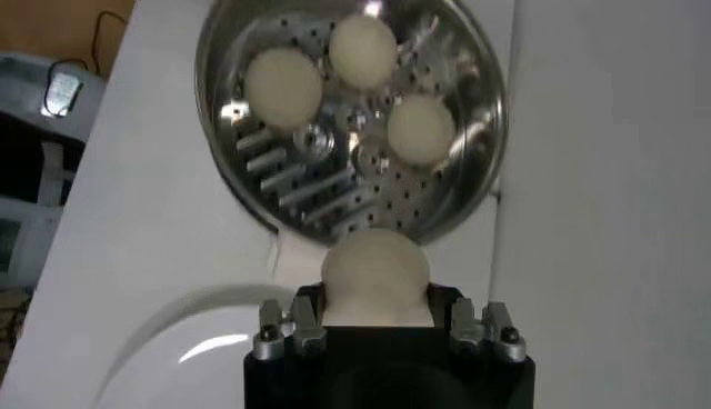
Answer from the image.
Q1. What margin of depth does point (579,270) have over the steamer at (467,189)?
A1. I'd say 71 millimeters.

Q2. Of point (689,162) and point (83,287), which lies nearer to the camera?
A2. Point (689,162) is closest.

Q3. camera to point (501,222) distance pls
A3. It's roughly 601 millimeters from the lens.

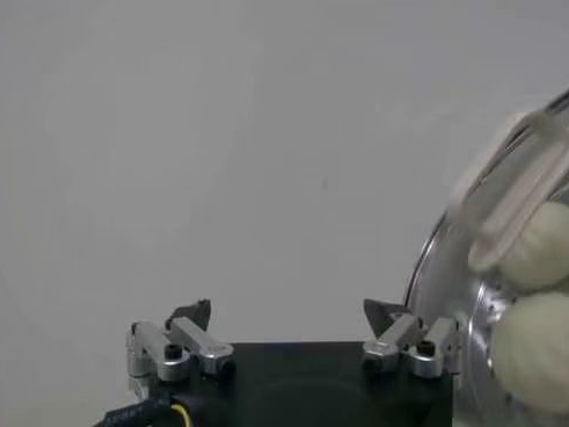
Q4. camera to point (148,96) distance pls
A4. It's roughly 542 millimeters from the lens.

